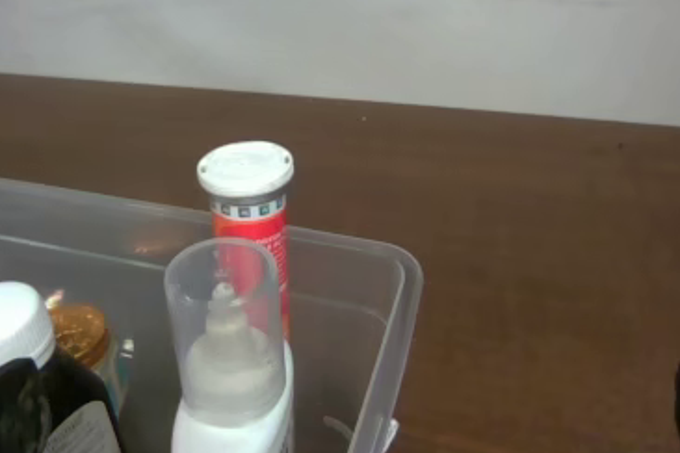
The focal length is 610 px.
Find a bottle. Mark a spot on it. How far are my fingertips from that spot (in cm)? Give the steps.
Where the fingertips would meet: at (335, 392), depth ≈ 9.5 cm
Bottle: at (233, 429), depth ≈ 16.9 cm
Ahead = object depth − fingertip depth = 16.9 − 9.5 = 7.4 cm
Right of the fingertips ≈ -2.9 cm
Down from the fingertips ≈ 3.8 cm
Total distance = √(ahead² + right² + down²) = √(7.4² + (-2.9)² + 3.8²) = 8.8 cm
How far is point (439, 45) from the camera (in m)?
0.589
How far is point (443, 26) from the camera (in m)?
0.580
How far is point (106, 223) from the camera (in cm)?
28.4
